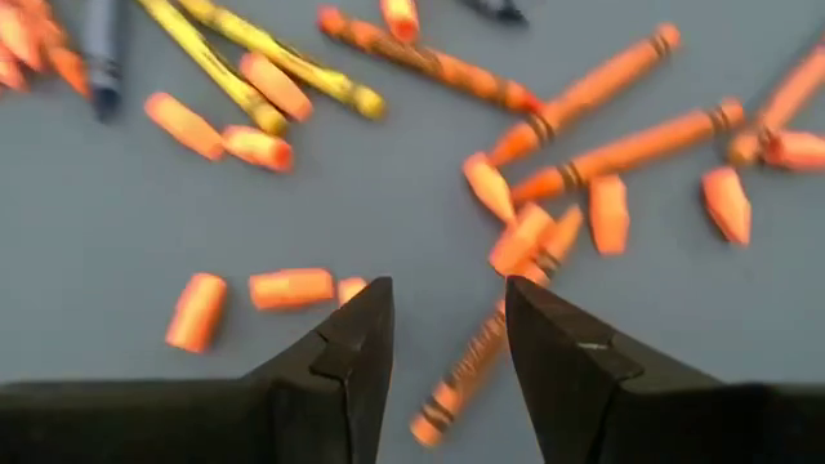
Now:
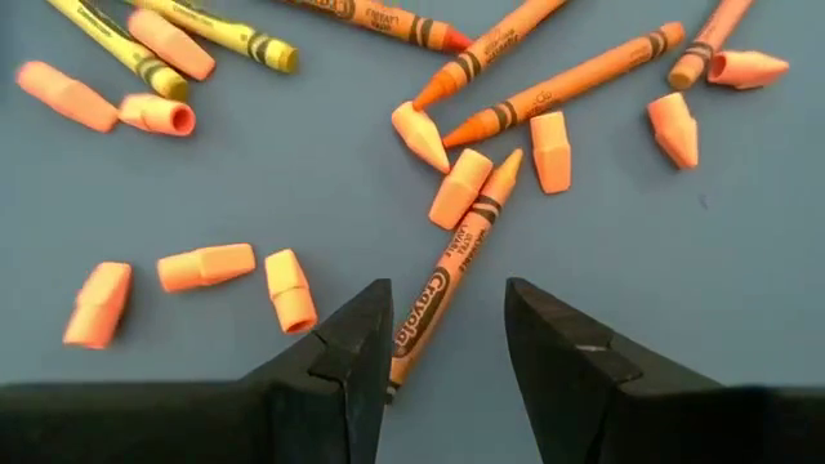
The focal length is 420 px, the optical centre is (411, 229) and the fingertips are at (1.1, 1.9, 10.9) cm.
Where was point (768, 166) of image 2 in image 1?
[817, 248]
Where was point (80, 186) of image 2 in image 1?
[189, 206]
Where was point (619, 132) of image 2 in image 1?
[675, 202]
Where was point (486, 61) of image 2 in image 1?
[557, 123]
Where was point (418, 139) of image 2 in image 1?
[486, 190]
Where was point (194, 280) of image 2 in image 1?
[279, 298]
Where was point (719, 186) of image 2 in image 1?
[766, 262]
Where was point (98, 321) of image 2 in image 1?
[193, 327]
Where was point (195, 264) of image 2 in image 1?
[281, 284]
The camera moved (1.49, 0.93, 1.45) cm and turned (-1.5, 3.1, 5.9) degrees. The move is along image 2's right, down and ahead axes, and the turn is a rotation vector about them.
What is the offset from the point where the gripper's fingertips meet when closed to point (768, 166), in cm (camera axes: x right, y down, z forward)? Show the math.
Match in image 1: (817, 248)
Lens distortion: small
With the camera's turn undone = (817, 248) rotated by (1.5, -3.1, -5.9) degrees = (775, 198)
Parallax in y = 198 - 166 = 32 px
Pixels from centre = 198 - 229 = -31 px
Depth = (focal length × move down - pixels from centre × move ahead) / parallax = (420 × 0.93 - (-31) × 1.45) / 32 = (390.6 - (-44.95)) / 32 = 435.55 / 32 = 13.6 cm
Right of the camera ≈ 11.8 cm
Down from the camera ≈ -2.1 cm
Offset = (right, down, depth) - fingertips = (11.8, -2.1, 13.6) - (1.1, 1.9, 10.9) = (10.7, -4.0, 2.7) cm
Is that point where the fingertips would close? no
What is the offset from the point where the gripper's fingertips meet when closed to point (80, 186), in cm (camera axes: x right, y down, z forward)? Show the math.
Match in image 1: (189, 206)
Lens distortion: small
With the camera's turn undone = (189, 206) rotated by (1.5, -3.1, -5.9) degrees = (157, 219)
Parallax in x = 157 - 80 = 77 px
Pixels from centre = 157 - 411 = -254 px
Depth = (focal length × move right - pixels from centre × move ahead) / parallax = (420 × 1.49 - (-254) × 1.45) / 77 = (625.8 - (-368.3)) / 77 = 994.1 / 77 = 12.9 cm
Right of the camera = (x - centre x) × depth / focal length = (80 - 411) × 12.9 / 420 = -10.2 cm
Down from the camera = (y - centre y) × depth / focal length = (186 - 229) × 12.9 / 420 = -1.3 cm
Offset = (right, down, depth) - fingertips = (-10.2, -1.3, 12.9) - (1.1, 1.9, 10.9) = (-11.3, -3.2, 2.0) cm
Is that point where the fingertips would close? no
